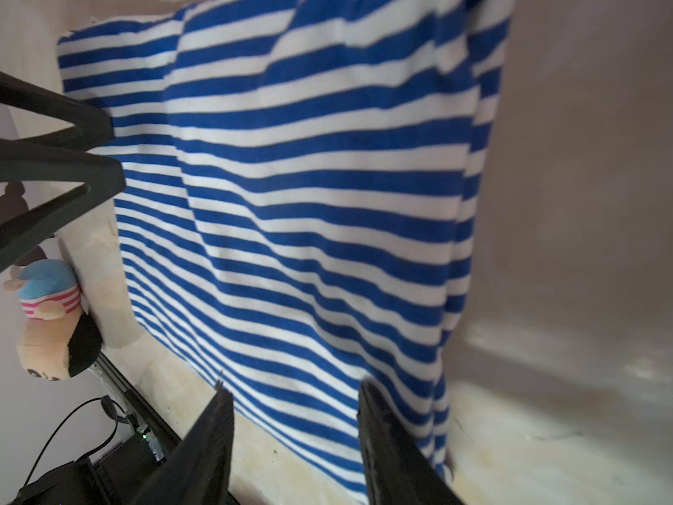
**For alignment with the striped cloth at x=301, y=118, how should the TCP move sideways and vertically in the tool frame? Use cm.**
0.0 right, then 8.2 up

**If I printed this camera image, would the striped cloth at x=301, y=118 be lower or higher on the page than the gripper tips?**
higher

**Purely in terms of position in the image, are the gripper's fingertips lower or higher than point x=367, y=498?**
higher

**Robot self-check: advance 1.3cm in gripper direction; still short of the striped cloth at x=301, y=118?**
yep

